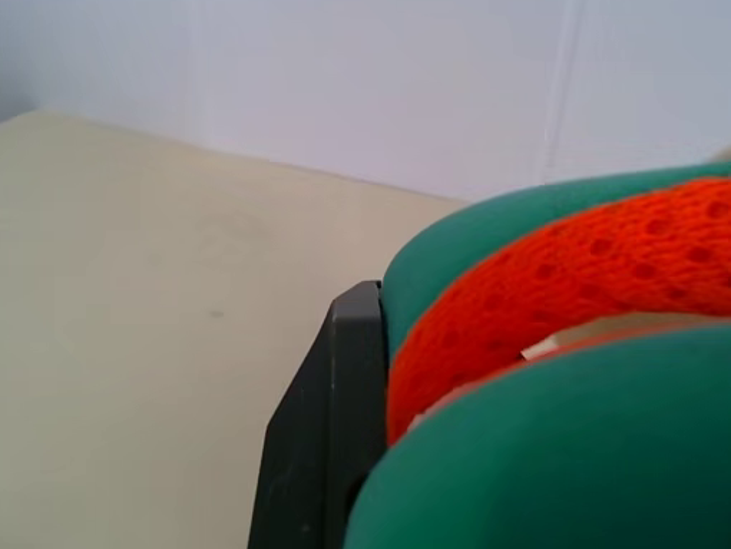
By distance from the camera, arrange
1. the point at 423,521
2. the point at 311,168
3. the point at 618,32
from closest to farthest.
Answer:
the point at 423,521 → the point at 618,32 → the point at 311,168

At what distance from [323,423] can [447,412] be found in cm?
1.5

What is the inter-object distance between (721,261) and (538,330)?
27 mm

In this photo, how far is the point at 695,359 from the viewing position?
74 mm

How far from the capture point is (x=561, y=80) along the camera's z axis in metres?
0.41

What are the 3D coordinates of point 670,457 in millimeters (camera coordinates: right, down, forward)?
(35, 21, 66)

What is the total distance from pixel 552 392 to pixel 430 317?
17 millimetres

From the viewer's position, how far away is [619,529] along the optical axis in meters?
0.06

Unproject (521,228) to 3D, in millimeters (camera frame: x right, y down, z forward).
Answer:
(20, -6, 73)

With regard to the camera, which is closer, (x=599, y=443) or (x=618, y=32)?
(x=599, y=443)

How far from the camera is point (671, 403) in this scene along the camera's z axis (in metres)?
0.07

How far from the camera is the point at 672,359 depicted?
0.07 metres

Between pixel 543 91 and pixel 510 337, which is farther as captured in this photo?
pixel 543 91

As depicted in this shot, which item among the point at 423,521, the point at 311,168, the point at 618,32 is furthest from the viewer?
the point at 311,168

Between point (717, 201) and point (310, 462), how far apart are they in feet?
0.20

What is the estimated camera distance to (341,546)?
61mm

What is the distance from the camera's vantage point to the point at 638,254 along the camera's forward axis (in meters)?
0.08

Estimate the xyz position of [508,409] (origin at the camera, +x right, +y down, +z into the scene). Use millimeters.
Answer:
(16, 15, 64)

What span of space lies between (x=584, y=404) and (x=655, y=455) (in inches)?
0.43

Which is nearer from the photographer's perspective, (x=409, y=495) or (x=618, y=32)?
(x=409, y=495)

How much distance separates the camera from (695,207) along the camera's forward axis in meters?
0.07

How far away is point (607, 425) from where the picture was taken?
6.3cm
